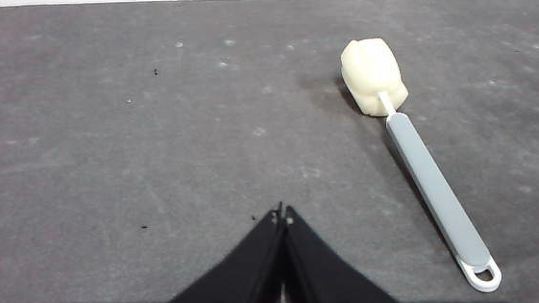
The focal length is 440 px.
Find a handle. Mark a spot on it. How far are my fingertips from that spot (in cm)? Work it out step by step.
Where the fingertips would meet: pixel (282, 220), depth ≈ 13.3 cm
Handle: pixel (472, 254), depth ≈ 26.3 cm
Forward = object depth − fingertip depth = 26.3 − 13.3 = 13.0 cm
Right of the fingertips ≈ 11.4 cm
Down from the fingertips ≈ 4.6 cm
Total distance = √(forward² + right² + down²) = √(13.0² + 11.4² + 4.6²) = 17.9 cm
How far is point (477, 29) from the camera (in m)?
0.642
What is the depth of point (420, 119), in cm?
42.1
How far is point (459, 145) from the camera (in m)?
0.384
